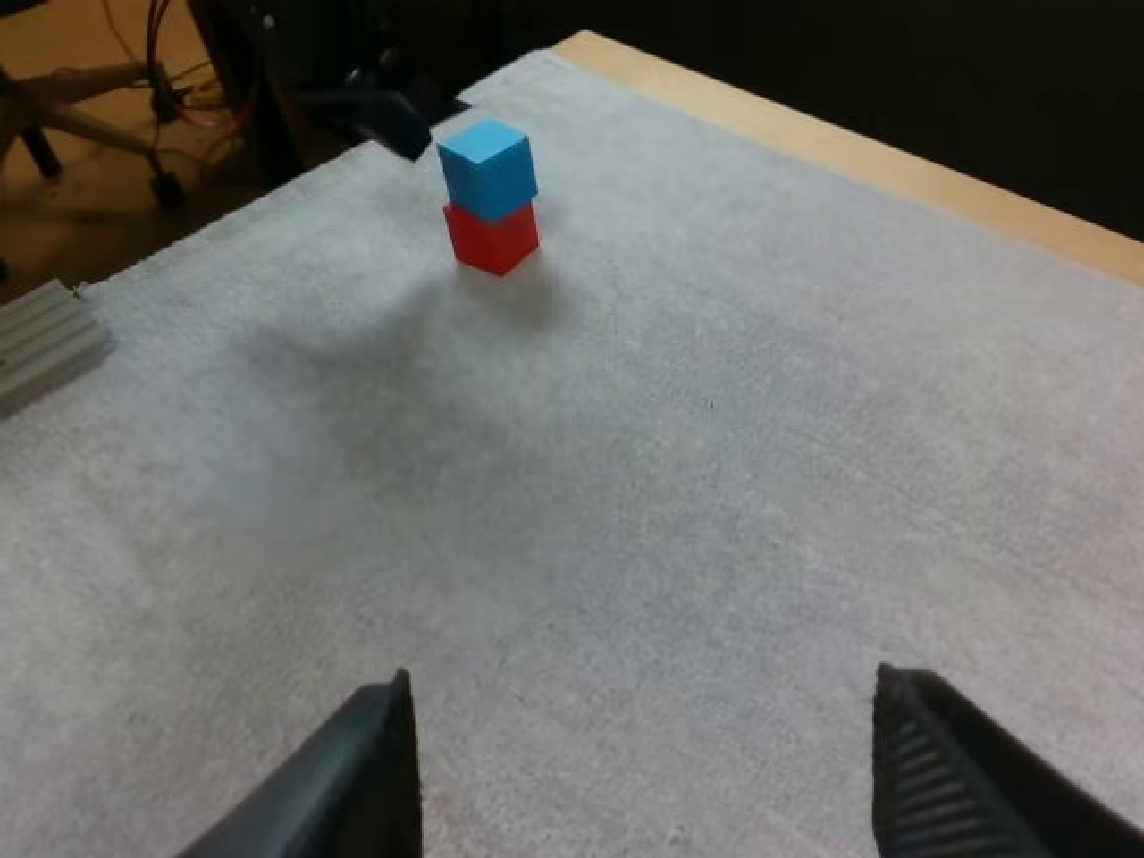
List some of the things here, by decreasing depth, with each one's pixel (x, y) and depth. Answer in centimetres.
- office chair: [33, 106]; 211.5 cm
- red cube: [497, 247]; 65.9 cm
- blue cube: [488, 168]; 62.3 cm

